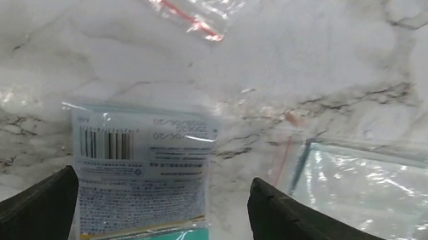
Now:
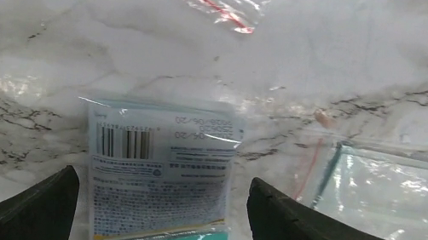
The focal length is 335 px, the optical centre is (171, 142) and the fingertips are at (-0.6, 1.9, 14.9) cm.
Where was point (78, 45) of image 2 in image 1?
[60, 55]
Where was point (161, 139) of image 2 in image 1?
[141, 140]
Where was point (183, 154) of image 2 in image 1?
[162, 153]
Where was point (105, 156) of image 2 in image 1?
[88, 157]
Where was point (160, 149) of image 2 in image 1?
[140, 150]
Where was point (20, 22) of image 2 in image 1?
[5, 34]
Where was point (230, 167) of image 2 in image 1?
[207, 165]
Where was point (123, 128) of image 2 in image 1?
[104, 131]
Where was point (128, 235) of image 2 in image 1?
[113, 233]
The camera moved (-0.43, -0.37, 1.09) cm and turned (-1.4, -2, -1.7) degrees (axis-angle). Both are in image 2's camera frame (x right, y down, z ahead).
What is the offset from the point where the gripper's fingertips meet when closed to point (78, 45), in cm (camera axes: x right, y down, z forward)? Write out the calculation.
In image 1: (60, 55)
Lens distortion: small
Corrected for the turn = (60, 55) rotated by (1.4, 2, 1.7) degrees = (75, 44)
Disparity in x = 75 − 78 = -3 px, too small to triangulate
Depth ≈ 14.2 cm
Right of the camera = (x − centre x) × depth ÷ focal length = (78 − 171) × 14.2 ÷ 335 = -3.9 cm
Down from the camera = (y − centre y) × depth ÷ focal length = (45 − 142) × 14.2 ÷ 335 = -4.1 cm
From the fingertips = (right, down, depth) − fingertips = (-3.9, -4.1, 14.2) − (-0.6, 1.9, 14.9) = (-3.3, -6.0, -0.7) cm
Would the fingertips close on that exact spot? no
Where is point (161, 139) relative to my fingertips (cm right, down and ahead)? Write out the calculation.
In image 1: (141, 140)
Lens distortion: small
Corrected for the turn = (141, 140) rotated by (1.4, 2, 1.7) degrees = (153, 131)
Disparity in x = 153 − 161 = -8 px, too small to triangulate
Depth ≈ 14.5 cm
Right of the camera = (x − centre x) × depth ÷ focal length = (161 − 171) × 14.5 ÷ 335 = -0.4 cm
Down from the camera = (y − centre y) × depth ÷ focal length = (139 − 142) × 14.5 ÷ 335 = -0.1 cm
From the fingertips = (right, down, depth) − fingertips = (-0.4, -0.1, 14.5) − (-0.6, 1.9, 14.9) = (0.2, -2.0, -0.4) cm
Would the fingertips close on that exact spot? maybe
